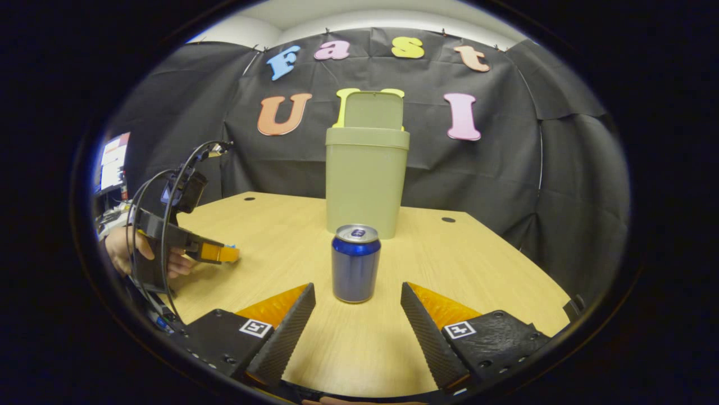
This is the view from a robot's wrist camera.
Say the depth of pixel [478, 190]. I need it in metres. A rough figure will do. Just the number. 0.71
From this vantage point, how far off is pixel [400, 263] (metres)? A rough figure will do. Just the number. 0.34
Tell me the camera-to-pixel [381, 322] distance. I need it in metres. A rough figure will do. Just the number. 0.19
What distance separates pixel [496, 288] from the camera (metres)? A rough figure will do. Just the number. 0.23
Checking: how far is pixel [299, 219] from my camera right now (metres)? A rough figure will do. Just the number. 0.55
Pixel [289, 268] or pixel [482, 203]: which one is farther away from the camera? pixel [482, 203]
